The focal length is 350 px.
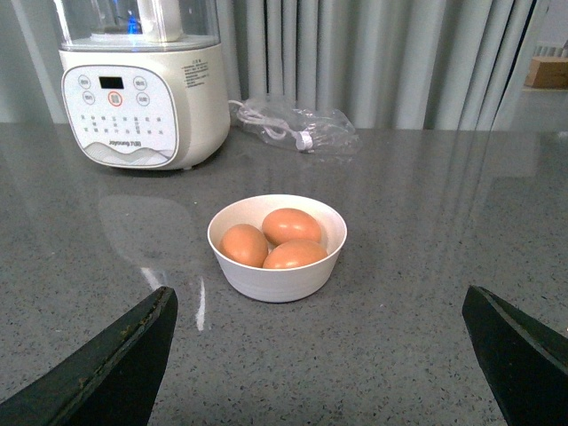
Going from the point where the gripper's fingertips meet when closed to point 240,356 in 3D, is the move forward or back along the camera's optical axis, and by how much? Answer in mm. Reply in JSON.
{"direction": "forward", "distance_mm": 146}

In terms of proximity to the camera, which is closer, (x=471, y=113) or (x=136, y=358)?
(x=136, y=358)

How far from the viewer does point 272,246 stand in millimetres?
335

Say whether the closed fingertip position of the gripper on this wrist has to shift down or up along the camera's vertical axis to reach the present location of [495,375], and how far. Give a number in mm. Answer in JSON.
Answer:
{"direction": "down", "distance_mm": 17}

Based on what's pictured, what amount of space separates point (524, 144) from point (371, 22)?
1.167ft

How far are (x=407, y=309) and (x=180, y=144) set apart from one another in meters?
0.348

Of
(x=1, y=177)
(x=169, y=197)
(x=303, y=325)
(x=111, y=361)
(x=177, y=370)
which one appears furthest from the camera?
(x=1, y=177)

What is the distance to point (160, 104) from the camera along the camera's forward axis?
1.441 ft

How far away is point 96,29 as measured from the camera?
1.561ft

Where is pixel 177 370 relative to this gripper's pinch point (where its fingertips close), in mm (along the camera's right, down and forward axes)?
(-80, 81, 136)

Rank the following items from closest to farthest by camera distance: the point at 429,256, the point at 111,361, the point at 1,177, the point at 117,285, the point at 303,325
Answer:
the point at 111,361, the point at 303,325, the point at 117,285, the point at 429,256, the point at 1,177

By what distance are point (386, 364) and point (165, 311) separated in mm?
196

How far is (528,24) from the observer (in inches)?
23.68

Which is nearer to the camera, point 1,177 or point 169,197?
point 169,197

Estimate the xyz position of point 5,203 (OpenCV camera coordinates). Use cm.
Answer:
(-35.0, -1.7, 43.9)

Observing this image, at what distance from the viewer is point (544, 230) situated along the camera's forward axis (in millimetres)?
390

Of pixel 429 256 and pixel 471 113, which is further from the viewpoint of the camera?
pixel 471 113

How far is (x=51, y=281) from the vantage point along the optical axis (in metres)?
0.313

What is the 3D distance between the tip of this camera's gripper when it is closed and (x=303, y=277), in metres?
0.169

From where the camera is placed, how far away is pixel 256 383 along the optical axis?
22.9 cm

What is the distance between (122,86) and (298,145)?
0.912 ft

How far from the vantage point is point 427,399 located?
0.720 ft

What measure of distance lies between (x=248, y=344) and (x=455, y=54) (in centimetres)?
64.5

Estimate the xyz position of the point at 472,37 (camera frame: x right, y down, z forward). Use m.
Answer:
(0.329, -0.315, 0.613)

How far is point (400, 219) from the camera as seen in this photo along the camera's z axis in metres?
0.408

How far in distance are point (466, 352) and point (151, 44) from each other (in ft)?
1.520

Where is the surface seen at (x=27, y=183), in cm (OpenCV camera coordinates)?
(-36.0, -4.8, 48.9)
